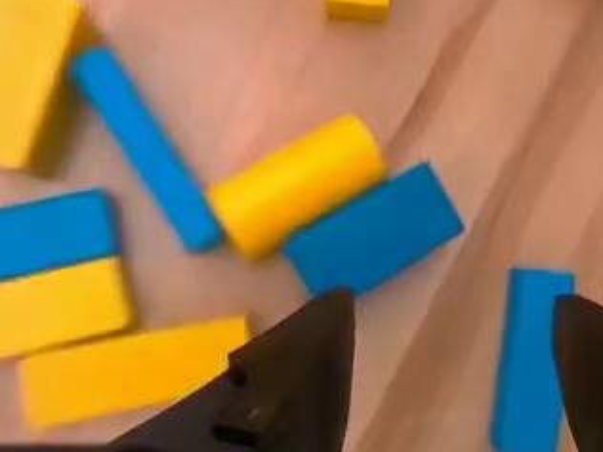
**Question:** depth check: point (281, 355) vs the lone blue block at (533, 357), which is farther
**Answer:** In this photo, of point (281, 355) and the lone blue block at (533, 357), the more distant one is the lone blue block at (533, 357).

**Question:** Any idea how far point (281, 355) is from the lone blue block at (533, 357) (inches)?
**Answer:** Measured point to point, point (281, 355) and the lone blue block at (533, 357) are 7.3in apart.

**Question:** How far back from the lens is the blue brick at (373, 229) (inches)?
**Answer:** Relative to the camera, the blue brick at (373, 229) sits at a depth of 8.7in.

